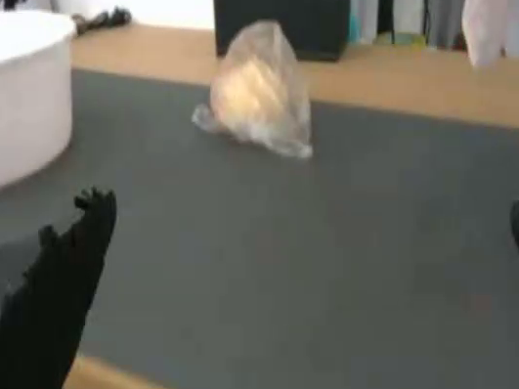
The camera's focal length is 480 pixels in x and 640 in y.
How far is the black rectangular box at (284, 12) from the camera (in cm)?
75.7
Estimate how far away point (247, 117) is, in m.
0.491
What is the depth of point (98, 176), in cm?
47.2
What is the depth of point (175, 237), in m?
0.386
